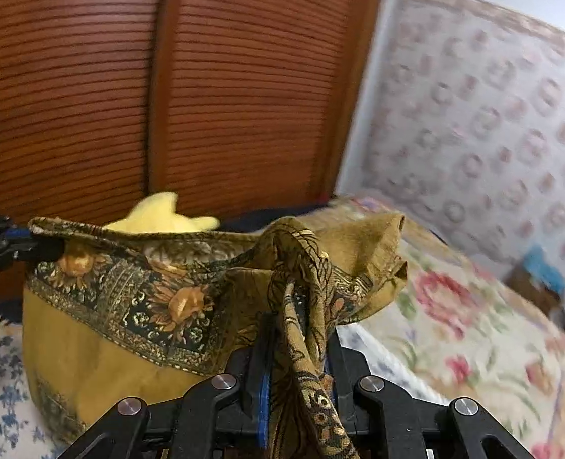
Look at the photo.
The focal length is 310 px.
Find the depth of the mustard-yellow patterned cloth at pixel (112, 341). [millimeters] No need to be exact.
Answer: Depth: 154 millimeters.
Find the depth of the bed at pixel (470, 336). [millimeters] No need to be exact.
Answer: Depth: 787 millimeters.
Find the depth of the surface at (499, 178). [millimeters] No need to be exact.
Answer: Depth: 1455 millimeters.
